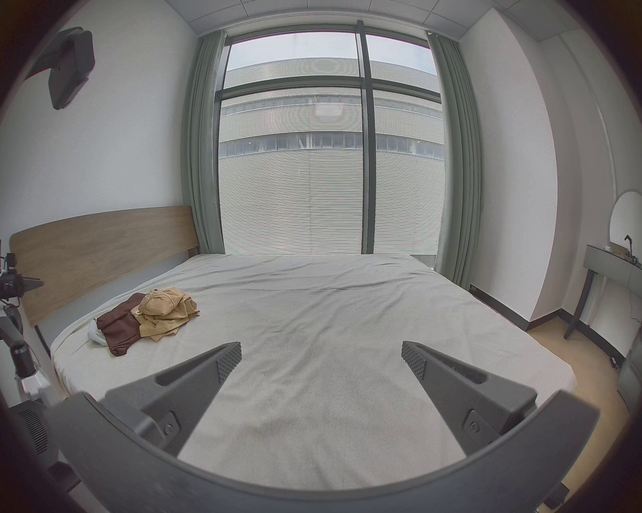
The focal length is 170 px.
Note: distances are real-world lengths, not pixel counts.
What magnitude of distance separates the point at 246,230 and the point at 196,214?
0.502 meters

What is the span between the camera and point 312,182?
1.487m

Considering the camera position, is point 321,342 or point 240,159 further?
point 240,159

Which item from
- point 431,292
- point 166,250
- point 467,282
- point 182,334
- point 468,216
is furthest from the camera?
point 467,282

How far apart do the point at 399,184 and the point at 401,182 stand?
2.8 cm

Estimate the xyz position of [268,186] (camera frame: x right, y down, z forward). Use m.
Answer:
(-0.480, -0.647, 1.484)

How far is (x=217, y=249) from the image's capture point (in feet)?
4.904

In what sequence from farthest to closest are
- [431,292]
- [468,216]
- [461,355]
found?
[468,216] > [431,292] > [461,355]

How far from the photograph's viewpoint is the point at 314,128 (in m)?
1.355

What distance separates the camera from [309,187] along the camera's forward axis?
4.906 ft

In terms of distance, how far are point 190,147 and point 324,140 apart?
1.250 metres

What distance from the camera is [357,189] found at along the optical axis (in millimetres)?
1506

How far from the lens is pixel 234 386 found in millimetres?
330

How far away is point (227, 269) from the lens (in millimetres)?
1096

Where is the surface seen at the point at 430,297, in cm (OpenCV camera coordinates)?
(51.7, 19.0, 71.4)

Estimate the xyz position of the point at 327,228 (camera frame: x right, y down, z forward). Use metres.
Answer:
(0.070, -0.268, 1.594)

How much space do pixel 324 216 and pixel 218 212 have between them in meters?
0.995

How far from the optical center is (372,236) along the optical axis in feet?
4.845

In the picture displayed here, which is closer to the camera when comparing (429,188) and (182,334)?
(182,334)

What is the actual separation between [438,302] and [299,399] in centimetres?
68.0

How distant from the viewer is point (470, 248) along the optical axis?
4.327 feet

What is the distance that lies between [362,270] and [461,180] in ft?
4.153

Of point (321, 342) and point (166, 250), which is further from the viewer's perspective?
point (166, 250)
